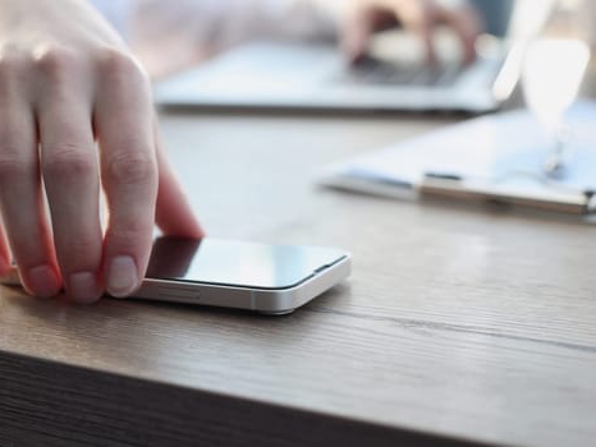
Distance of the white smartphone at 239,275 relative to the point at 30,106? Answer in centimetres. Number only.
10.6
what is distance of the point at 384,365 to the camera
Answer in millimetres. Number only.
459
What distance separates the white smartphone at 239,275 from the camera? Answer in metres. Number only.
0.523
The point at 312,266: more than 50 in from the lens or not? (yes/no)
No.
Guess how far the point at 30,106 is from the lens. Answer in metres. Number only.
0.541
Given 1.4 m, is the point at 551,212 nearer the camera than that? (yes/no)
Yes.
